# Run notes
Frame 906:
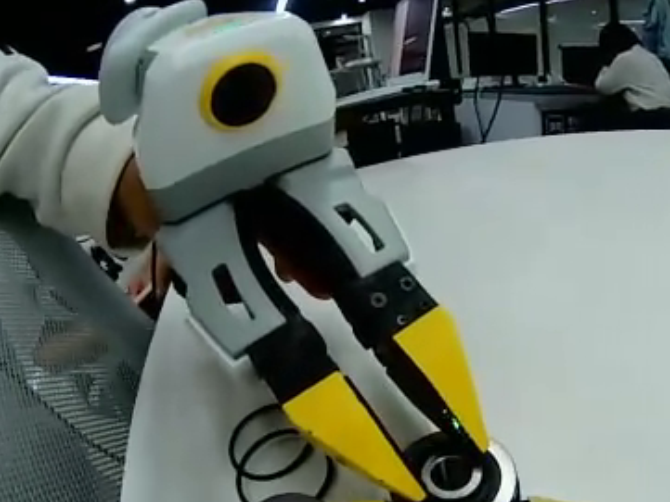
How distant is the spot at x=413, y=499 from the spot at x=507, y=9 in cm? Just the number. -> 459.3
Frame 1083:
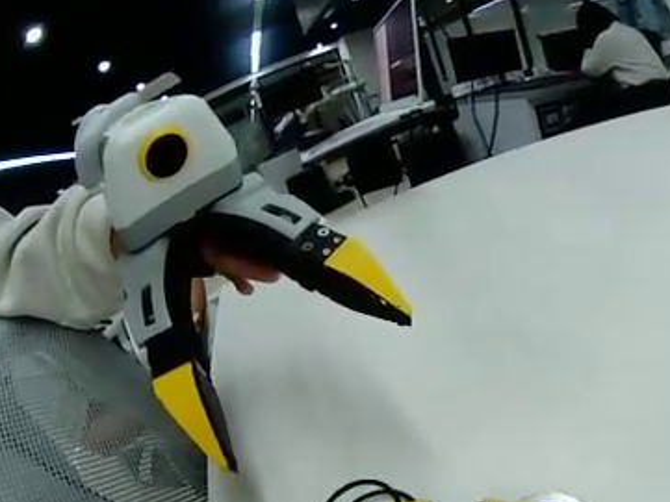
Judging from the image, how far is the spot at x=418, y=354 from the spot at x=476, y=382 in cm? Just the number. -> 5.2
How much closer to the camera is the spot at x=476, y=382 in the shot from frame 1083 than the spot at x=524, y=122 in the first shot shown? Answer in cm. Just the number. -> 163.7
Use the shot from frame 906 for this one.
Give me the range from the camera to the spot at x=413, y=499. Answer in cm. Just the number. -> 9.8
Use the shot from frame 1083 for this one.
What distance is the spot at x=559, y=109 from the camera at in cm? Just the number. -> 173.1
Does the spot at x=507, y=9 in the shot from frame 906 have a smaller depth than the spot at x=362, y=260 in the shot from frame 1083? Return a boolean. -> false
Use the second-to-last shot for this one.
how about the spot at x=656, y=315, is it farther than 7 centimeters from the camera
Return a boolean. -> true
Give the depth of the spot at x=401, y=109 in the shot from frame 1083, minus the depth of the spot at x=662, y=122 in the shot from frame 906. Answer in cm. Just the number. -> -63.7
